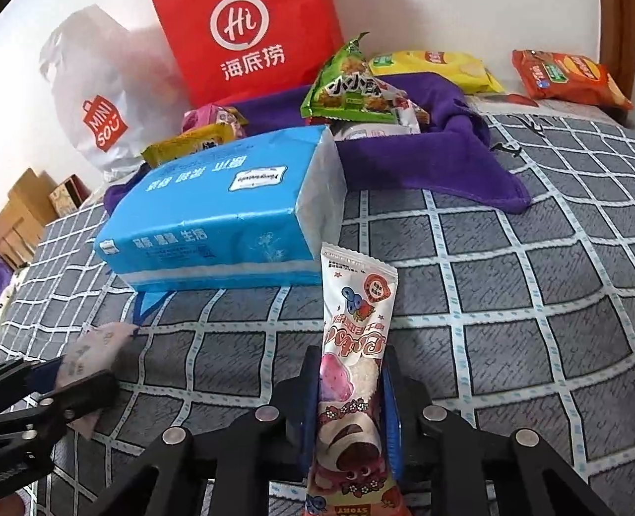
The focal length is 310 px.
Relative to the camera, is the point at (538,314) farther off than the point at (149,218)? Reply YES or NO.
NO
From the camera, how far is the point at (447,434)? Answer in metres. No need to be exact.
0.06
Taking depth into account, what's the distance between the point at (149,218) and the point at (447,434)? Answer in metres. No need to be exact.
0.17
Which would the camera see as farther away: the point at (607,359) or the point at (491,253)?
point at (491,253)
